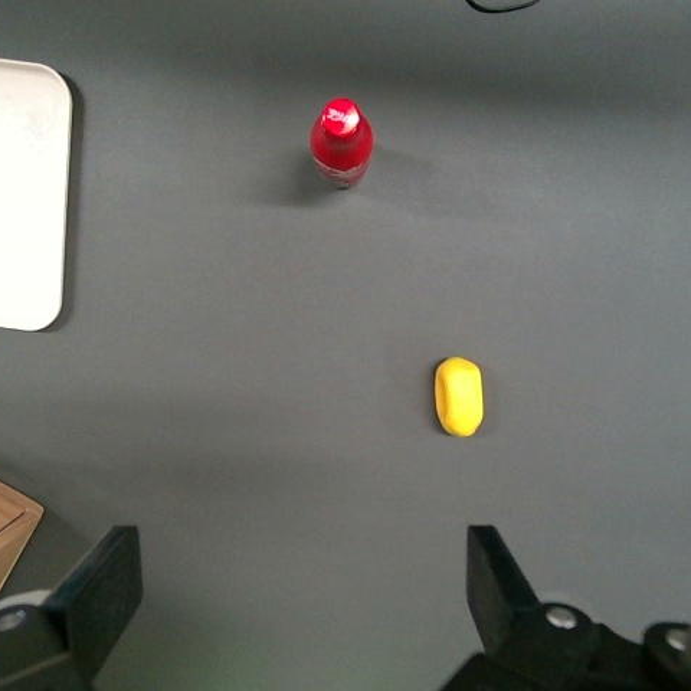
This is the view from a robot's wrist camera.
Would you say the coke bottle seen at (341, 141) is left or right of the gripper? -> right
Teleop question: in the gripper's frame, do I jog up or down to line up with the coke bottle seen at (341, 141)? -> up
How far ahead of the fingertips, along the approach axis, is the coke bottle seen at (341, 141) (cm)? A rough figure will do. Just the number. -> 26
